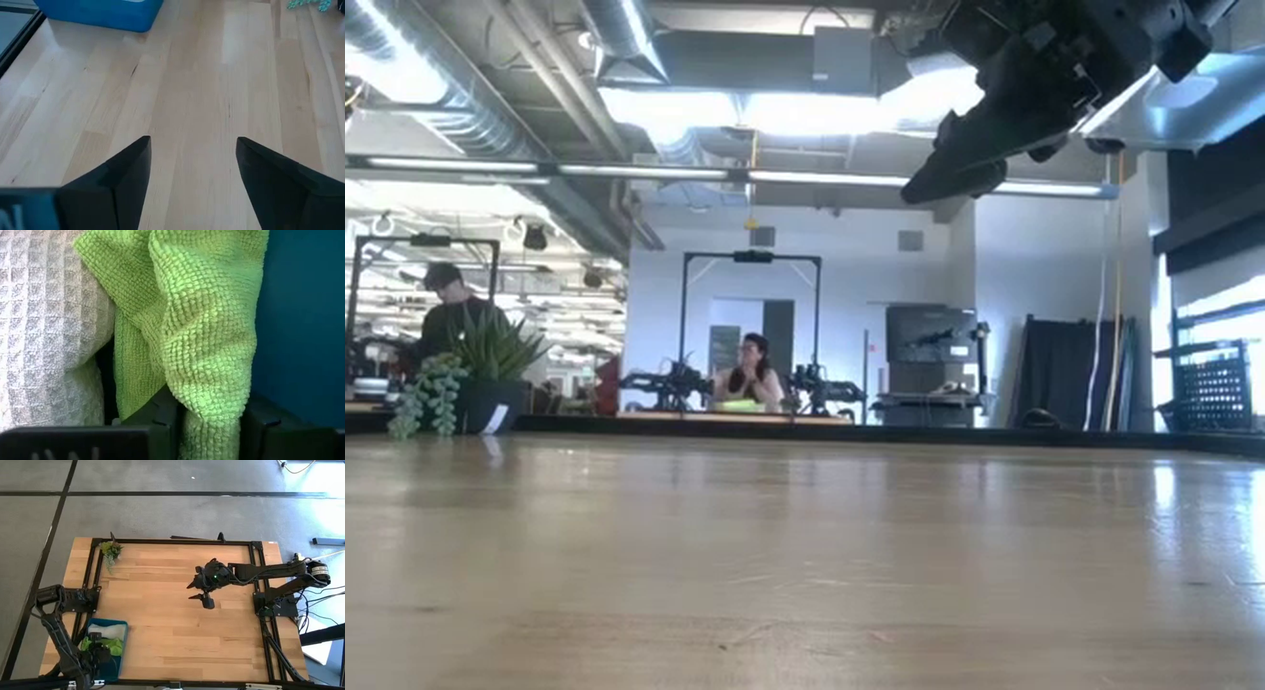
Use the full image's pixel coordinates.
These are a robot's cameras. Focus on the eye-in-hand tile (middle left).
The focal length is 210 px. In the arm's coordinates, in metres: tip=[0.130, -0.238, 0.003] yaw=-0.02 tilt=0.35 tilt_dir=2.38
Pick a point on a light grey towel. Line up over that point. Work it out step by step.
Light grey towel: at (35, 327)
Going straight down, the gripper lands at: (198, 384)
Offset right in the image: about -0.070 m
Offset up in the image: about 0.031 m
Image right, in the arm's axes = (cos(yaw), sin(yaw)) = (cos(-0.02), sin(-0.02)) = (1.000, -0.020)
Image up, in the arm's axes = (-sin(yaw), cos(yaw)) = (0.020, 1.000)
Move = offset right * image right + offset up * image up = -0.070 * (1.000, -0.020) + 0.031 * (0.020, 1.000) = (-0.069, 0.032) m
Target = tip + move = (0.130, -0.238) + (-0.069, 0.032) = (0.061, -0.206) m
Length of the move = sqrt((-0.069)^2 + 0.032^2) = 0.076 m
Lined up before the move (within 0.02 m)? 0.076 >= 0.02, so no
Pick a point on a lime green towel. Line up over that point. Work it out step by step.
Lime green towel: at (210, 327)
Going straight down, the gripper lands at: (198, 384)
Offset right in the image: about 0.009 m
Offset up in the image: about 0.030 m
Image right, in the arm's axes = (cos(yaw), sin(yaw)) = (cos(-0.02), sin(-0.02)) = (1.000, -0.020)
Image up, in the arm's axes = (-sin(yaw), cos(yaw)) = (0.020, 1.000)
Move = offset right * image right + offset up * image up = 0.009 * (1.000, -0.020) + 0.030 * (0.020, 1.000) = (0.010, 0.030) m
Target = tip + move = (0.130, -0.238) + (0.010, 0.030) = (0.140, -0.208) m
Length of the move = sqrt(0.010^2 + 0.030^2) = 0.032 m
Lined up before the move (within 0.02 m)? 0.032 >= 0.02, so no
